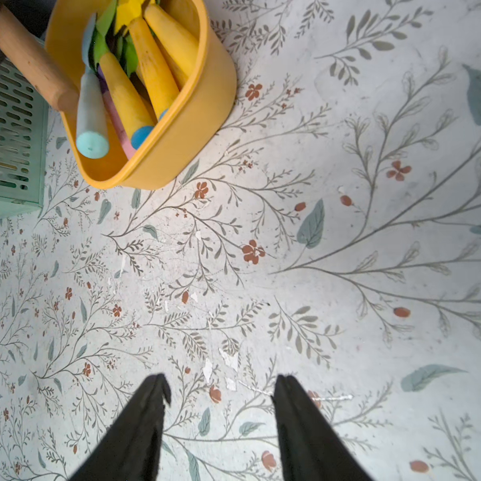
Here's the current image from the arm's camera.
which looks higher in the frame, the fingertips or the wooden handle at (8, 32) the wooden handle at (8, 32)
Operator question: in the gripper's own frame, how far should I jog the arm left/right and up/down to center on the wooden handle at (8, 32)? left: 0.162 metres, up: 0.125 metres
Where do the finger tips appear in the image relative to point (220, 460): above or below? above
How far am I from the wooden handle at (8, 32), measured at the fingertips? 0.272 metres
